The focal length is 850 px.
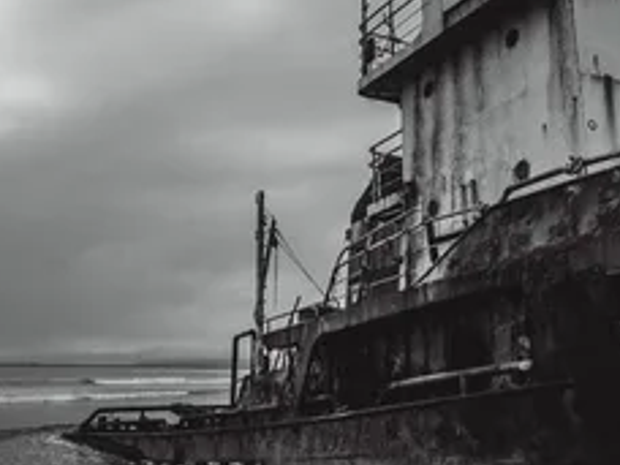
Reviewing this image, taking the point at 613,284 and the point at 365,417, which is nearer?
the point at 613,284

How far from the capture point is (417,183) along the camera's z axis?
39.8 feet

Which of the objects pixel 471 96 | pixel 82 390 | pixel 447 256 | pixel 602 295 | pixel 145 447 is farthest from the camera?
pixel 82 390

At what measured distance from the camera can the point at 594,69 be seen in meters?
9.81

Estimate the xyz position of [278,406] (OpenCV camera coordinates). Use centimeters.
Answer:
(-39, 245, 1244)

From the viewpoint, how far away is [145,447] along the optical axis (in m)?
17.1

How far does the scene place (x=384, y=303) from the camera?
10.0 metres

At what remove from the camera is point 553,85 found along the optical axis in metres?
9.90

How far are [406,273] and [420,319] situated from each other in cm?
167

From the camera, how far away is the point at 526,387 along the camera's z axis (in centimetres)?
778

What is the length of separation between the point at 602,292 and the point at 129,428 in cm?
1589

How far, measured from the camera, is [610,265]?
7.30m

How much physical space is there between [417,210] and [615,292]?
4.96 m

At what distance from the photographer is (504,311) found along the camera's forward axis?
8421 millimetres

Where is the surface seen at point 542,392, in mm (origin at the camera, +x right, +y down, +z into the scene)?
(2128, 1450, 7652)

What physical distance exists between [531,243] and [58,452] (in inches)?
601

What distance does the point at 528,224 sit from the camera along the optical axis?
27.2 ft

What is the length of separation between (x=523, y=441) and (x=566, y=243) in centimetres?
188

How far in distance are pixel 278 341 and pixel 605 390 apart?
7.19 metres

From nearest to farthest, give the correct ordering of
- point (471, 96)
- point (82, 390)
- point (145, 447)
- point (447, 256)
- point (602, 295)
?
point (602, 295) → point (447, 256) → point (471, 96) → point (145, 447) → point (82, 390)

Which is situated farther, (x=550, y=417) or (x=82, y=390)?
(x=82, y=390)

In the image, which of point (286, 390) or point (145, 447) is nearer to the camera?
point (286, 390)

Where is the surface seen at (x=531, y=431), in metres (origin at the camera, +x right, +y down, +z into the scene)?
(2.05, 1.81, 7.77)
